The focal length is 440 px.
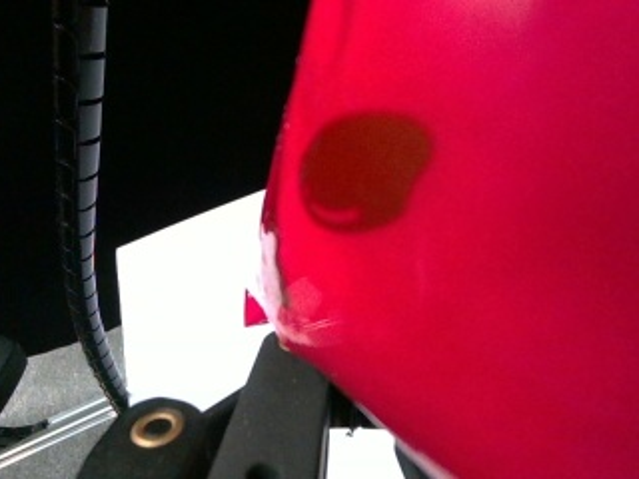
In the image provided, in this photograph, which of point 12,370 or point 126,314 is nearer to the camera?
point 12,370

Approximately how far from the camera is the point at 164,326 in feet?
0.934

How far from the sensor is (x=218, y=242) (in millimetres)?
360

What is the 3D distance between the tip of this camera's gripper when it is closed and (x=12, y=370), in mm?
253

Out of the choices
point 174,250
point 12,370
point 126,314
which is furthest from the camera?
point 174,250

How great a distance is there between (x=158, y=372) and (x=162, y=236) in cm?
17.1

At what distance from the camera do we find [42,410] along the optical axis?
1183 mm

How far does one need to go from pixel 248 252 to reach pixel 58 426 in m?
1.115

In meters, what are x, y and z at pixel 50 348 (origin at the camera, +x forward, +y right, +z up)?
(0.976, -0.626, -0.254)

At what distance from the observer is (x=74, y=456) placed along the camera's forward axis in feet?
3.378

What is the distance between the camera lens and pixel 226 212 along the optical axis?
40.4 cm

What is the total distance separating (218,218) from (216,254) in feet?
0.203

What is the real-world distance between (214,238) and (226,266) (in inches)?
1.93

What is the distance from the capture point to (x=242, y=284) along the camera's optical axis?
304 millimetres

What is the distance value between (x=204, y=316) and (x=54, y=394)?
1242mm

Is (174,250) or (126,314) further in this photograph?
(174,250)

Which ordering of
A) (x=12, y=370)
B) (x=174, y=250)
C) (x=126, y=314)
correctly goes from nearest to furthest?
(x=12, y=370) < (x=126, y=314) < (x=174, y=250)

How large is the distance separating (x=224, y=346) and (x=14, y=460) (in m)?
1.184

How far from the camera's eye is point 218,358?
249mm

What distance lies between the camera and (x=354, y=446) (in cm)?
18.7

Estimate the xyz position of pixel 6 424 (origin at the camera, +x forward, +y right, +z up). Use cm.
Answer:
(117.0, -87.8, -52.0)

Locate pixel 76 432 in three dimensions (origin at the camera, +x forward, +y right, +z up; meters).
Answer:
(1.088, -0.629, -0.500)

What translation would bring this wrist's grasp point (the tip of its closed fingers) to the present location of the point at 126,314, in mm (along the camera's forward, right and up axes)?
(194, -143, -48)

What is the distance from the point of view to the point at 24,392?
1.262 metres
